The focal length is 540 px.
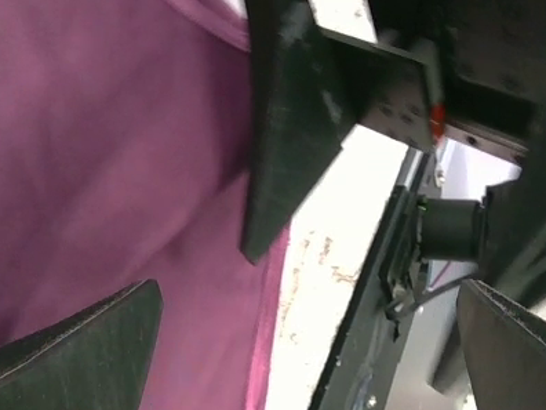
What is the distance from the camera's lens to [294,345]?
0.33 meters

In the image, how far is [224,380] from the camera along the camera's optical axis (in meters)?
0.26

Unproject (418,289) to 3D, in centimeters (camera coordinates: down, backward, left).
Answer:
(8.7, -54.2, -15.0)

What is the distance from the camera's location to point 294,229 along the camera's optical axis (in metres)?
0.32

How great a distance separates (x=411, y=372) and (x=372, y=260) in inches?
7.29

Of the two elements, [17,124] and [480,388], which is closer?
[480,388]

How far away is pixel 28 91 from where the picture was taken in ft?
0.55

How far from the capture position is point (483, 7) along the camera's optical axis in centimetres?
14.3

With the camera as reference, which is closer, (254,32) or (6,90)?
(6,90)

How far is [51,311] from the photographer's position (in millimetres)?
175

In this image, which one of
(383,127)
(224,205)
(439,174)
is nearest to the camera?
(383,127)

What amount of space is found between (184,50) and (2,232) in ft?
0.34

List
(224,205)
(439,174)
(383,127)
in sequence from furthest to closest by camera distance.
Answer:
1. (439,174)
2. (224,205)
3. (383,127)

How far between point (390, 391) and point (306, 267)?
228 mm

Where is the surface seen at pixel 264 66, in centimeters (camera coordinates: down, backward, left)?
(-4.9, -19.4, 0.3)

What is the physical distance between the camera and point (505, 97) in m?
0.20

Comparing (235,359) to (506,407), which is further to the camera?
(235,359)

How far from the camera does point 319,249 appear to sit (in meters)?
0.35

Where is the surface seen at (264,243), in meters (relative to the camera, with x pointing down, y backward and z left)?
(0.016, -0.220, 0.003)

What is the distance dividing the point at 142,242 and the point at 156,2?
0.299 ft

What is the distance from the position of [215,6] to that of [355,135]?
7.28 inches

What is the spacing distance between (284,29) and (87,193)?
3.38 inches

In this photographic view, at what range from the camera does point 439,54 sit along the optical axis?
18.9 cm
